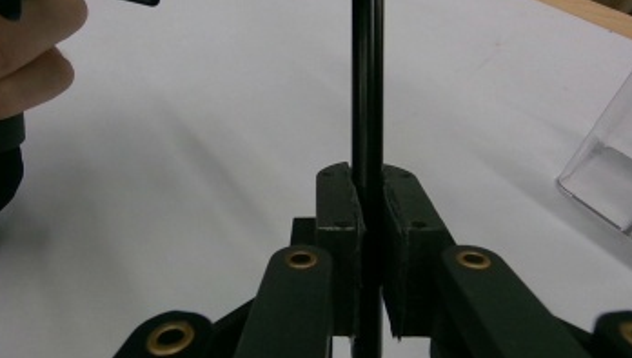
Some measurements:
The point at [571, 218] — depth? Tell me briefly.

I'd estimate 20.6 cm.

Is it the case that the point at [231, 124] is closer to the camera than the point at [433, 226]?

no

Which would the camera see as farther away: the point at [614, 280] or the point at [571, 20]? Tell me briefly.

The more distant is the point at [571, 20].

